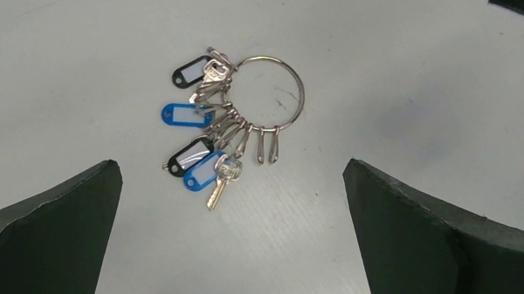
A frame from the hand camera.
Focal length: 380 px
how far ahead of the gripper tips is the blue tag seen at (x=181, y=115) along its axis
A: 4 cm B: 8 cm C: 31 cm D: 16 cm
D: 16 cm

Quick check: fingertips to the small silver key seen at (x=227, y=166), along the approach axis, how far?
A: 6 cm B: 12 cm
B: 12 cm

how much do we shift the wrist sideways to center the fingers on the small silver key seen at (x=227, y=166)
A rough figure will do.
left by 1 cm

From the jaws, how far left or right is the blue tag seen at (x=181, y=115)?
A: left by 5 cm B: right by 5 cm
A: left by 5 cm

